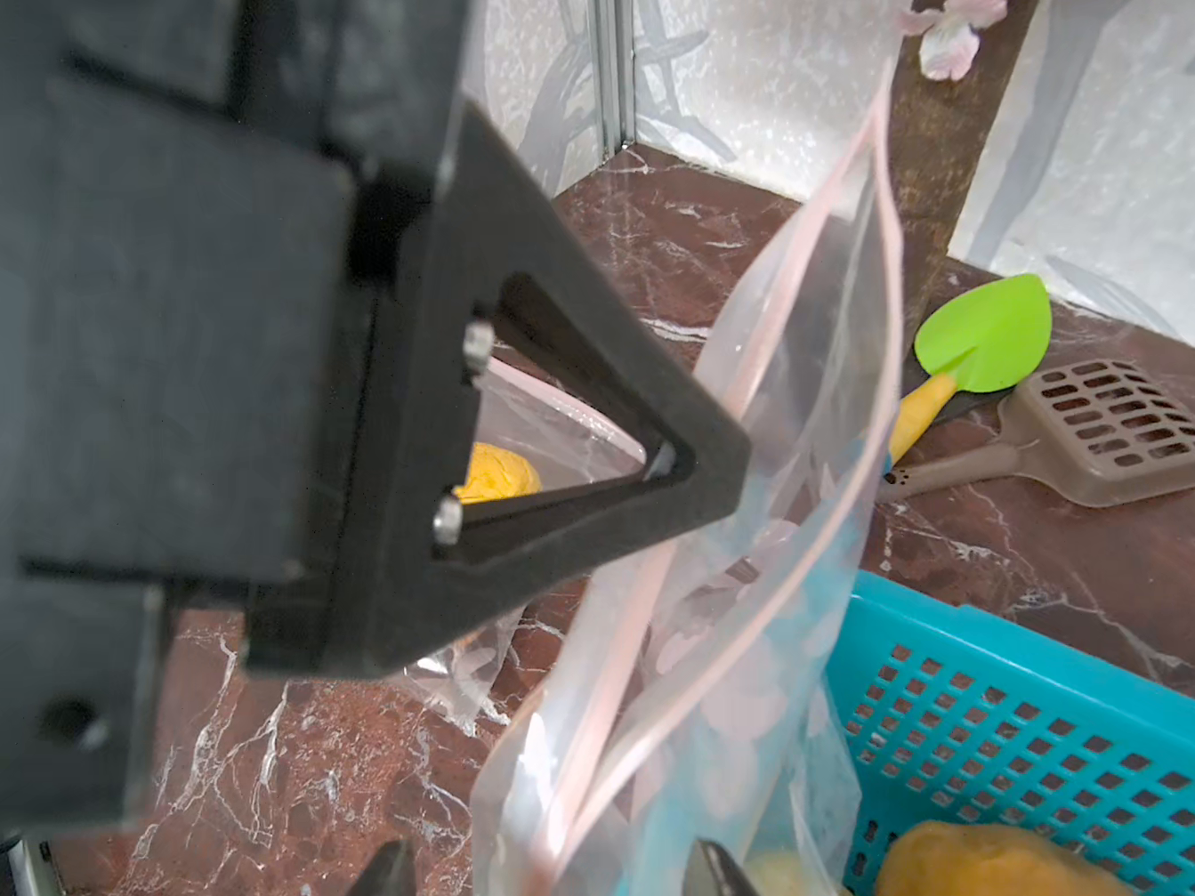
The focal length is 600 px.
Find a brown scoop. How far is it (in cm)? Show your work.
Position in the image: (1095, 436)
Edges: (1063, 367), (1063, 496)
Size in pixels = 496 - 367 = 129 px
Actual size ≈ 8.0 cm
Depth = focal length · actual size / size in pixels = 600 · 8.0 / 129 = 37.2 cm
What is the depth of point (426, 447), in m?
0.071
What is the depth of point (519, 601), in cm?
8.8
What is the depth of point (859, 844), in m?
0.272
